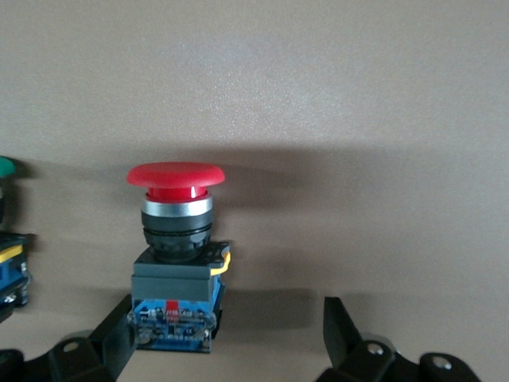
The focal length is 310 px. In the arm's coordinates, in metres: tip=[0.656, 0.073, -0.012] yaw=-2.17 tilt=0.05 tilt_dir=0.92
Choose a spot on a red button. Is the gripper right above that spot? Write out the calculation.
Red button: at (172, 182)
Where the gripper would land: (236, 304)
Gap right in the picture ≈ -0.018 m
Gap up in the picture ≈ 0.069 m
Picture right, in the arm's axes = (cos(yaw), sin(yaw)) = (cos(-2.17), sin(-2.17)) = (-0.564, -0.826)
Picture up, in the arm's axes = (-sin(yaw), cos(yaw)) = (0.826, -0.564)
Move = gap right × picture right + gap up × picture up = -0.018 × (-0.564, -0.826) + 0.069 × (0.826, -0.564) = (0.067, -0.024) m
Goal = tip + move = (0.656, 0.073) + (0.067, -0.024) = (0.723, 0.049) m
Length of the move = √(0.067² + (-0.024)²) = 0.071 m
Lined up (within 0.02 m)? 0.071 ≥ 0.02, so no
